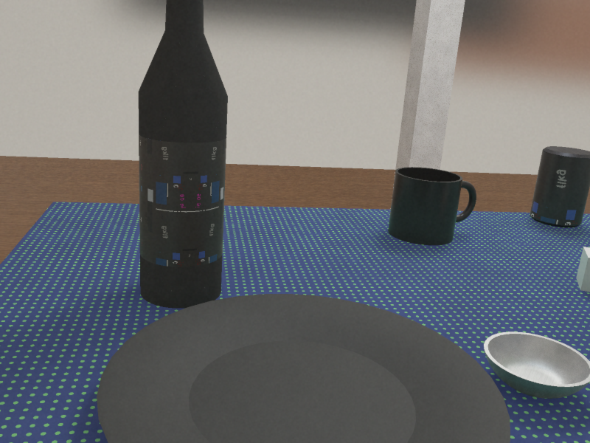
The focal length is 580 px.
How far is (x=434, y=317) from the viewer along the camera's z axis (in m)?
0.539

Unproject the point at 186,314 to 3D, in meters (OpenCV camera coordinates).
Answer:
(-0.088, 0.075, 0.470)

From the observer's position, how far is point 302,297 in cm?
51.4

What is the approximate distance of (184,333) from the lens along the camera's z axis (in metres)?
0.449

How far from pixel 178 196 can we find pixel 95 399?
17.8cm

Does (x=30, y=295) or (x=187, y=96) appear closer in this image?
(x=187, y=96)

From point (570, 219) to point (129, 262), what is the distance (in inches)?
24.83

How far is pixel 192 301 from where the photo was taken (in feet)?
1.710

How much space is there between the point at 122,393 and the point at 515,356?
0.302 m

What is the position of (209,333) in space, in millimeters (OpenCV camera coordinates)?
(-68, 89, 457)

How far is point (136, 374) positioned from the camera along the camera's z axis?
38.9 centimetres

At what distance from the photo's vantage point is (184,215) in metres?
0.494

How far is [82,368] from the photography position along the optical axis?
16.43 inches

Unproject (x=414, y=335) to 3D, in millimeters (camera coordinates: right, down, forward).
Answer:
(96, 92, 467)

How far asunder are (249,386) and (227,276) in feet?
0.671

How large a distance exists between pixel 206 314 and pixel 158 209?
10.0 cm

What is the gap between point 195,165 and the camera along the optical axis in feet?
1.587

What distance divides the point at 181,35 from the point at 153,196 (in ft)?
0.442

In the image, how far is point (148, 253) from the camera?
0.512 metres

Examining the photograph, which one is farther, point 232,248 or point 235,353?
point 232,248

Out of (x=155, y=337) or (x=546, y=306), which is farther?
(x=546, y=306)

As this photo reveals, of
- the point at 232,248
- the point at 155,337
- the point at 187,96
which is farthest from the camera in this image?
the point at 232,248

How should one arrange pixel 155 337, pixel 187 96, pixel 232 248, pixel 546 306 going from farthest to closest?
pixel 232 248
pixel 546 306
pixel 187 96
pixel 155 337
